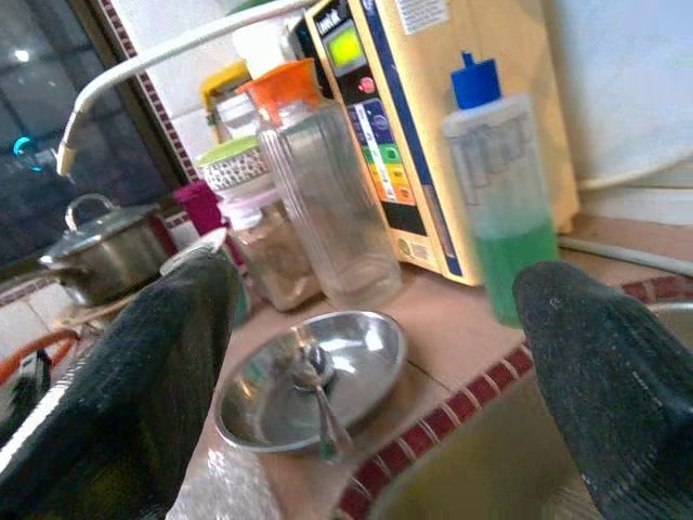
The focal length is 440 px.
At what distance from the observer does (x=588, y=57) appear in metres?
0.381

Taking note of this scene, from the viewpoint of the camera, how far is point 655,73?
34.2cm

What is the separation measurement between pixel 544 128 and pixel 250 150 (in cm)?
28.9

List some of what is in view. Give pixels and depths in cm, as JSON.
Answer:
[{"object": "spoon", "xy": [313, 389], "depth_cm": 36.9}]

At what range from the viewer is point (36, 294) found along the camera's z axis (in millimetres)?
832

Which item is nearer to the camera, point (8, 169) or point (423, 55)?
point (423, 55)

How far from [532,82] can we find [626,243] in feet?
0.541

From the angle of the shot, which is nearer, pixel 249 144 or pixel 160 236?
pixel 249 144

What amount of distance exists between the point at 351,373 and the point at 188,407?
1.006 ft

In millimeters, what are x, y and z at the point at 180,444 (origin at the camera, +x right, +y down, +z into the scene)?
(-27, 30, 70)

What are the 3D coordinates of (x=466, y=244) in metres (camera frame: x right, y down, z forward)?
(0.100, -0.009, 0.362)

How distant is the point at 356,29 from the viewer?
34.6 cm

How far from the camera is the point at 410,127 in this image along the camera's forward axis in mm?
343

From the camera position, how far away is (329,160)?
0.417 metres

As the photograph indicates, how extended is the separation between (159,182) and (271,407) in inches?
28.31

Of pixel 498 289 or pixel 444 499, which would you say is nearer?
pixel 444 499

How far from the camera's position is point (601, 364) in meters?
0.067

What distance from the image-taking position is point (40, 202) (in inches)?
36.15
